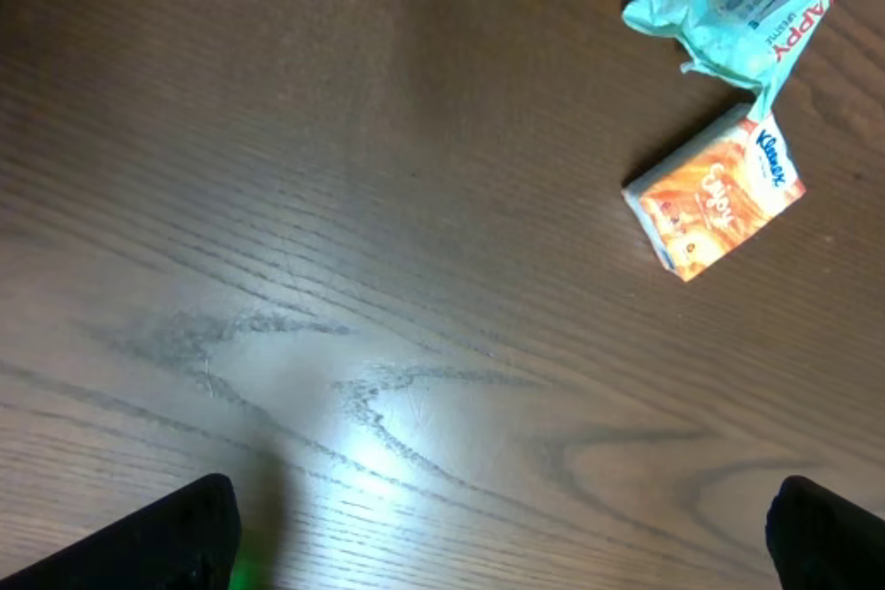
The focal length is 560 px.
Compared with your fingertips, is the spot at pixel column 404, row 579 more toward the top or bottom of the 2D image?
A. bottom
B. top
A. bottom
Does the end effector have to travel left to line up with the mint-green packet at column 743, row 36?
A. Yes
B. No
B. No
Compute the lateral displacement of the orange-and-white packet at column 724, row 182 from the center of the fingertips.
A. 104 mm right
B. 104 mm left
A. 104 mm right
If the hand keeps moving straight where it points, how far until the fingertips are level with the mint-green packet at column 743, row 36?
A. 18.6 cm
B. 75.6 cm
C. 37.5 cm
A. 18.6 cm
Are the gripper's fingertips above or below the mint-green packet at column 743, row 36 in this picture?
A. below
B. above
A. below
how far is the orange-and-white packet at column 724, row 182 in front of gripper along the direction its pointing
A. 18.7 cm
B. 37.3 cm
A. 18.7 cm
